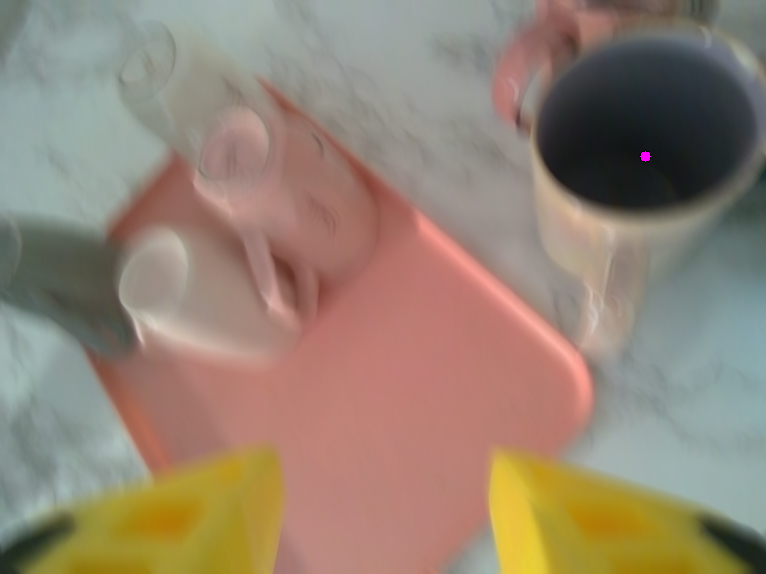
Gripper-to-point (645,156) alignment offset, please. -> 5.8 inches to the right / 1.2 inches up
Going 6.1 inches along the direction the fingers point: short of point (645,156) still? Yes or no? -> yes
